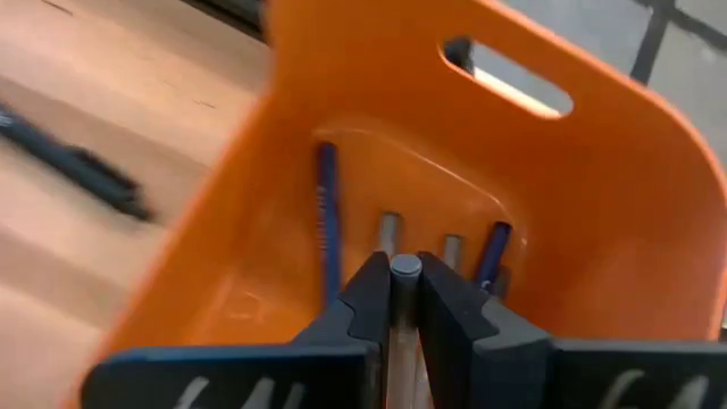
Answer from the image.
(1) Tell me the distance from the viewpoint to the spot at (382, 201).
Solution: Depth: 17.1 centimetres.
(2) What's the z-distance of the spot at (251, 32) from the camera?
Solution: Roughly 17.7 centimetres.
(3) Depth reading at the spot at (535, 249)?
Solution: Approximately 17.4 centimetres.
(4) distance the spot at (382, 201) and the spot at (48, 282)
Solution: 13.9 centimetres
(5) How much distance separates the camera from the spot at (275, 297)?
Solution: It's about 15.6 centimetres away.
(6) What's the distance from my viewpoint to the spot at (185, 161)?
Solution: I'd estimate 16.1 centimetres.
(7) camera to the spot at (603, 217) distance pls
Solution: That's 14.6 centimetres.
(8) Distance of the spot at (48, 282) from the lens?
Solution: Somewhere near 14.3 centimetres.
